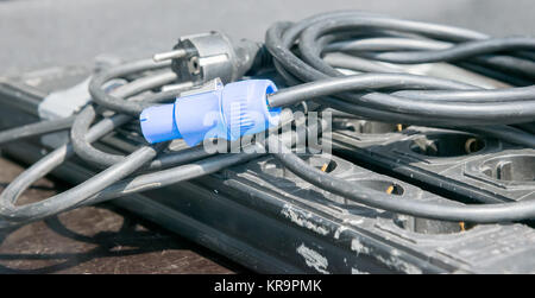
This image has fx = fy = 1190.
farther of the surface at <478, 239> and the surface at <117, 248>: The surface at <117, 248>.
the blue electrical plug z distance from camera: 58.0 cm.
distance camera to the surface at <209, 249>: 63.9 cm.
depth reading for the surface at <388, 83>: 60.1 cm.
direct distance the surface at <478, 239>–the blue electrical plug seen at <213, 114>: 14.1 cm.
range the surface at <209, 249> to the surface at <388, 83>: 13.2 cm.
